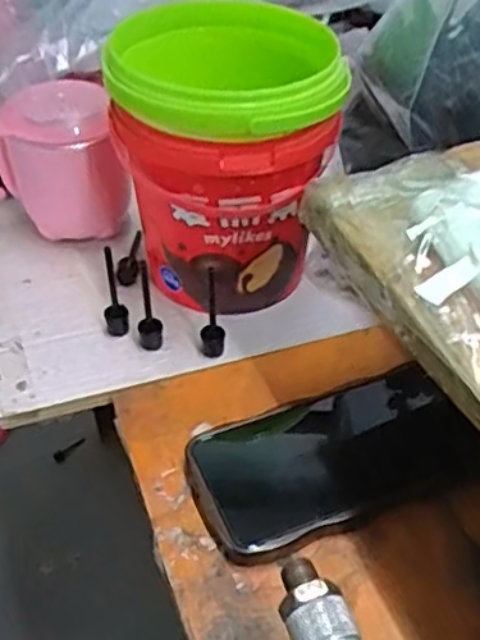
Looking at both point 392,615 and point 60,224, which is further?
point 60,224

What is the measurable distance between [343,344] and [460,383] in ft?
0.643

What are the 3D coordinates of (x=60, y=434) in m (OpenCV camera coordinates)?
(-0.306, 0.197, 1.285)

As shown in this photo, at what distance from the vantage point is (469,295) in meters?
0.286

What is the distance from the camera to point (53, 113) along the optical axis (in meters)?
0.490

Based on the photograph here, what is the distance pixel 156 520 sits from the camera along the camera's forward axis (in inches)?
14.68

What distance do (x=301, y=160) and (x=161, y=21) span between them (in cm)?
12.2

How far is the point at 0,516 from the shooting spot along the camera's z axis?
1227 mm

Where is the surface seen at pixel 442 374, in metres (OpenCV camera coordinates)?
(0.077, 0.021, 0.280)

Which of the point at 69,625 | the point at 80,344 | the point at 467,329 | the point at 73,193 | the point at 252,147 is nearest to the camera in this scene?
the point at 467,329

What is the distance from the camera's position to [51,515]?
1.209m

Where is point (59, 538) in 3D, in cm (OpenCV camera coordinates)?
(-28.3, 34.3, 117.0)

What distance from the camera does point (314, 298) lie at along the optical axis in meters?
0.510

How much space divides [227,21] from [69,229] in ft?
0.589

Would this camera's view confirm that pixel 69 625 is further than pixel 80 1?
Yes

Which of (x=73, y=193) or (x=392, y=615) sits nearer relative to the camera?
(x=392, y=615)

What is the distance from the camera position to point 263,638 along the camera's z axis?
1.071 feet

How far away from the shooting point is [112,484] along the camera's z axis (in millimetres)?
1217

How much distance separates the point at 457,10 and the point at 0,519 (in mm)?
1052

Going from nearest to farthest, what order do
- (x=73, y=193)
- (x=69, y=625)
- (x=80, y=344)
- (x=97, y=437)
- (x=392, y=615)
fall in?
(x=392, y=615) < (x=80, y=344) < (x=73, y=193) < (x=69, y=625) < (x=97, y=437)

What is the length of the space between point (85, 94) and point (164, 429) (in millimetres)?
234

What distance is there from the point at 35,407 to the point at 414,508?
8.70 inches

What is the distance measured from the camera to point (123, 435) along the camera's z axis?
0.414 meters
